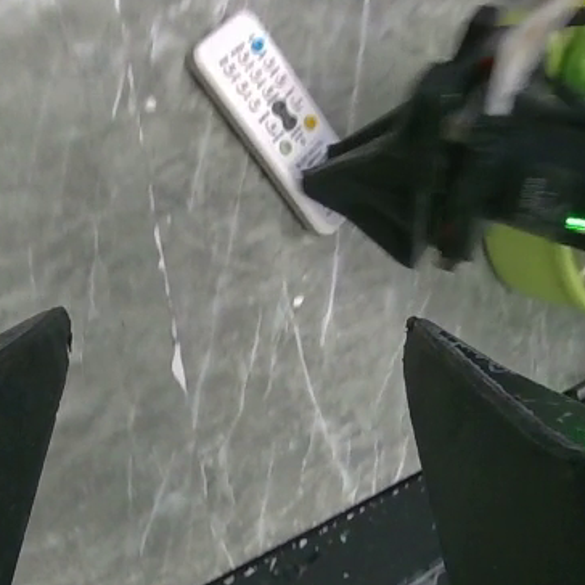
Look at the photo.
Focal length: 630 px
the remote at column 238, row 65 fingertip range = 8.9 in
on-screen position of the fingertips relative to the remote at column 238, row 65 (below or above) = below
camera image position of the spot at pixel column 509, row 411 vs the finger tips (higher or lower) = lower
